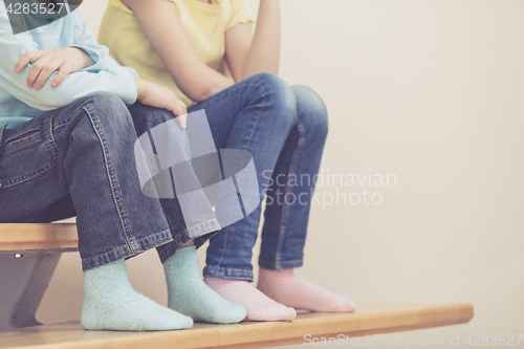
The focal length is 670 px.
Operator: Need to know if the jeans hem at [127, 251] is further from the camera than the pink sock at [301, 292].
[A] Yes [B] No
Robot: B
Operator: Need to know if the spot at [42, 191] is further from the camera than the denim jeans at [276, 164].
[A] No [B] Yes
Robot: A
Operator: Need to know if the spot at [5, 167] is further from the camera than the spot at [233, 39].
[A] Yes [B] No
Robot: B
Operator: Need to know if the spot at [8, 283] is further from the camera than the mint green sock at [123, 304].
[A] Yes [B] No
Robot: A
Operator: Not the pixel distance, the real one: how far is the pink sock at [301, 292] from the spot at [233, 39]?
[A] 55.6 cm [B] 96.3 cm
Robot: A
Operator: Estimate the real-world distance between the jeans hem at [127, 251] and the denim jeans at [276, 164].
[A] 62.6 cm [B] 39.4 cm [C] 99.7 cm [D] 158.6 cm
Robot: B
